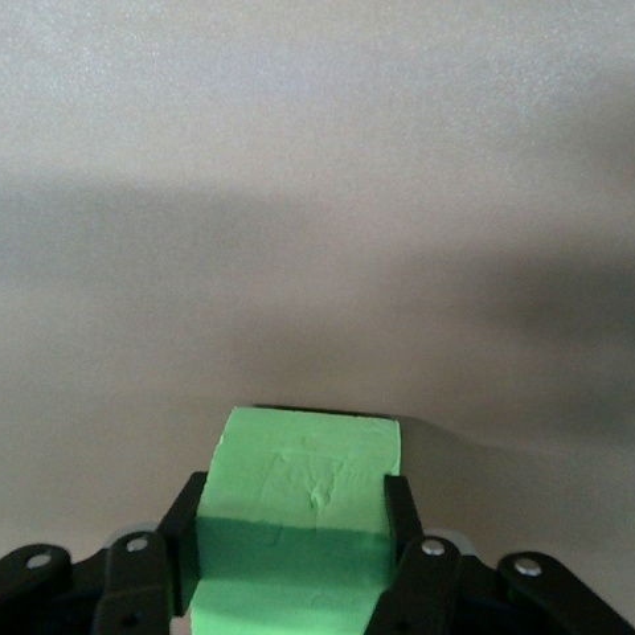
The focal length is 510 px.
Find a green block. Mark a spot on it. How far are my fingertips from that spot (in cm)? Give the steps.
Where the fingertips would meet: pixel (298, 517), depth ~ 16.4 cm
Green block: pixel (293, 521), depth ~ 13.2 cm
Forward = object depth - fingertip depth = 13.2 - 16.4 = -3.2 cm
Right of the fingertips ~ 0.1 cm
Down from the fingertips ~ -1.1 cm
Total distance = sqrt(forward**2 + right**2 + down**2) = sqrt((-3.2)**2 + 0.1**2 + (-1.1)**2) = 3.4 cm
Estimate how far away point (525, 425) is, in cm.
18.6
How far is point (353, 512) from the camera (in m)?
0.14
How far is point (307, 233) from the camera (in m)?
0.17
